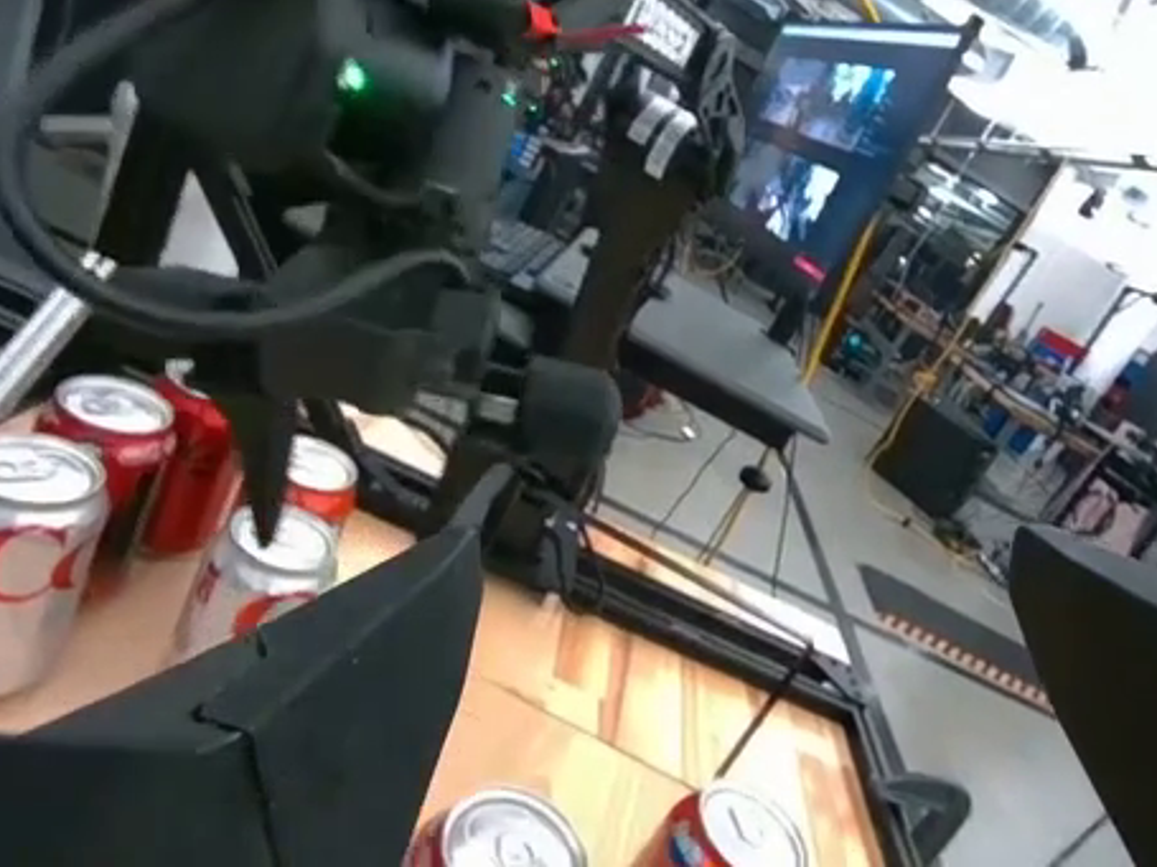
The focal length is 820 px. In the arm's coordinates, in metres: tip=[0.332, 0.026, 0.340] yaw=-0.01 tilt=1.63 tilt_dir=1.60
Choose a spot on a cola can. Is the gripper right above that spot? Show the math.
Cola can: pixel (499, 827)
Where the gripper would land: below the image
Offset right in the image ≈ 0.021 m
Offset up in the image ≈ 0.134 m
Image right, in the arm's axes = (cos(yaw), sin(yaw)) = (cos(-0.01), sin(-0.01)) = (1.000, -0.010)
Image up, in the arm's axes = (-sin(yaw), cos(yaw)) = (0.010, 1.000)
Move = offset right · image right + offset up · image up = 0.021 · (1.000, -0.010) + 0.134 · (0.010, 1.000) = (0.022, 0.134) m
Goal = tip + move = (0.332, 0.026) + (0.022, 0.134) = (0.354, 0.160) m
Length of the move = √(0.022² + 0.134²) = 0.136 m
Lined up (within 0.02 m)? 0.136 ≥ 0.02, so no
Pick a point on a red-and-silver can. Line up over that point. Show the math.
Red-and-silver can: pixel (19, 499)
Where the gripper would land: below the image
Offset right in the image ≈ -0.221 m
Offset up in the image ≈ 0.237 m
Image right, in the arm's axes = (cos(yaw), sin(yaw)) = (cos(-0.01), sin(-0.01)) = (1.000, -0.010)
Image up, in the arm's axes = (-sin(yaw), cos(yaw)) = (0.010, 1.000)
Move = offset right · image right + offset up · image up = -0.221 · (1.000, -0.010) + 0.237 · (0.010, 1.000) = (-0.219, 0.239) m
Goal = tip + move = (0.332, 0.026) + (-0.219, 0.239) = (0.113, 0.265) m
Length of the move = √((-0.219)² + 0.239²) = 0.324 m
Lined up before moving (within 0.02 m)? 0.324 ≥ 0.02, so no
